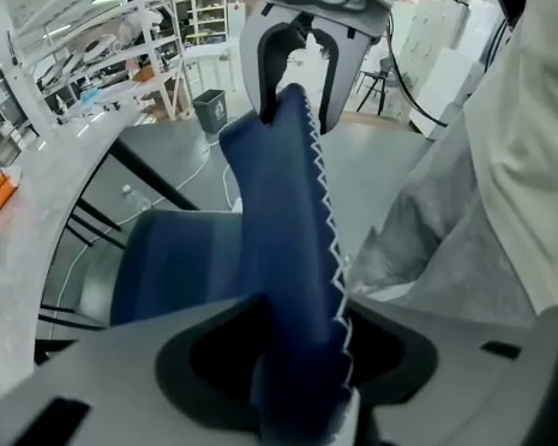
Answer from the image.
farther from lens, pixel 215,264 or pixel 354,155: pixel 354,155
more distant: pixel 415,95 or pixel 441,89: pixel 415,95
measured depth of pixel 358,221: 42 inches
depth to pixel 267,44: 4 inches
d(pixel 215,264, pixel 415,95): 109 inches
